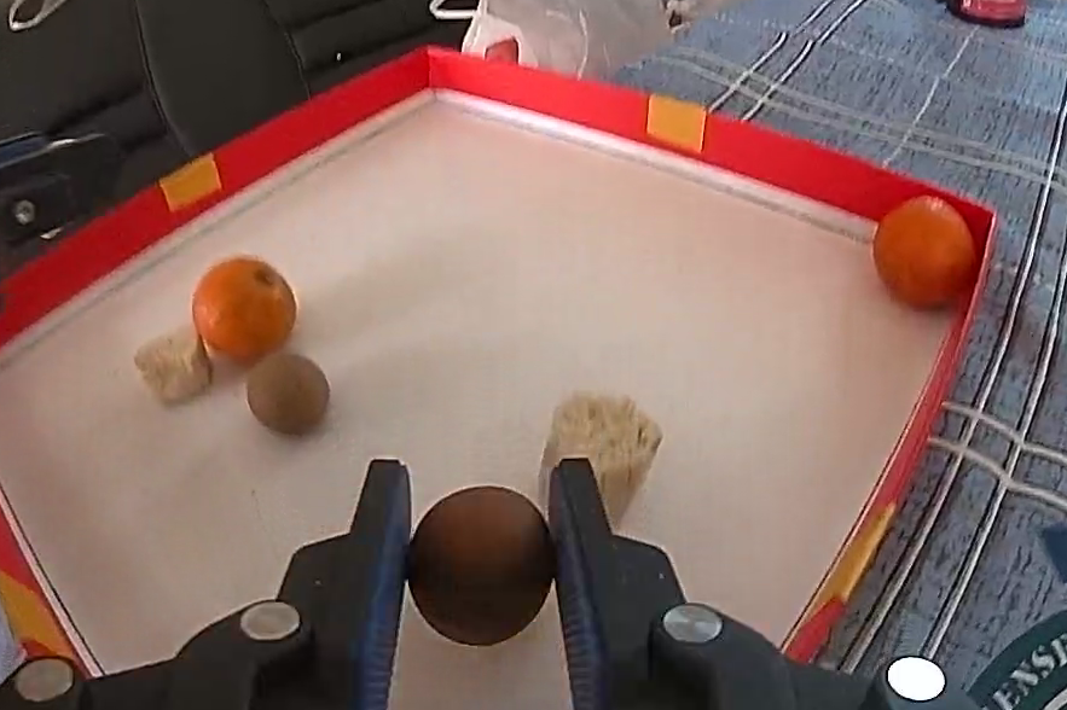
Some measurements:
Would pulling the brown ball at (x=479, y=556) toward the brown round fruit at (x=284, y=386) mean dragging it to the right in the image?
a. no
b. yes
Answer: a. no
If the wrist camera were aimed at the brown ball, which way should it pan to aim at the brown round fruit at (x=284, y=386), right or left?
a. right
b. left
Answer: b. left
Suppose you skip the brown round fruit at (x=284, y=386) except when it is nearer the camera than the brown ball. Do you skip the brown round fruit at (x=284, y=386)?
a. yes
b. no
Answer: a. yes
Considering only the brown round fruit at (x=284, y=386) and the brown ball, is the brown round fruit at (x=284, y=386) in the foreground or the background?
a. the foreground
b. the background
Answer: b. the background
